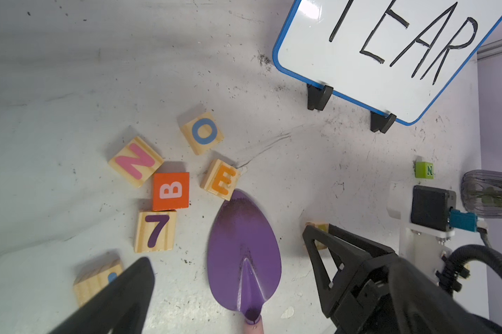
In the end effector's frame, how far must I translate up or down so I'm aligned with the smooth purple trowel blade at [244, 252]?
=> 4 in down
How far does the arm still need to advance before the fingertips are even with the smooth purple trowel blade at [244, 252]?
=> 4 in
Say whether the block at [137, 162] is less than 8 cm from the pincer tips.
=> No
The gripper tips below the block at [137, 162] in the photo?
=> Yes
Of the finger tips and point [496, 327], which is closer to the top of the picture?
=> The finger tips
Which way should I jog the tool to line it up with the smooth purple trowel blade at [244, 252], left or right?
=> Left
